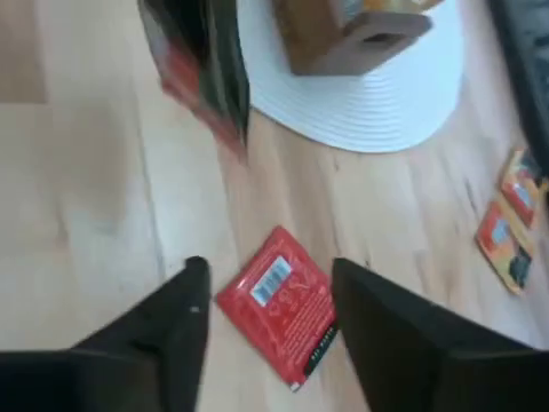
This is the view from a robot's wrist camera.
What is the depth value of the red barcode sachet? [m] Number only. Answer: 0.215
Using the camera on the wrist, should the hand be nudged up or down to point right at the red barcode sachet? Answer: down
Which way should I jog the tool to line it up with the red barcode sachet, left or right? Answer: right
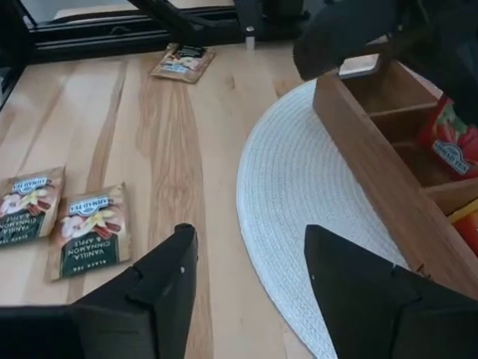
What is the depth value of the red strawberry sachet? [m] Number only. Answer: 0.230
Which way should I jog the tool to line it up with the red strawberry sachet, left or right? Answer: right
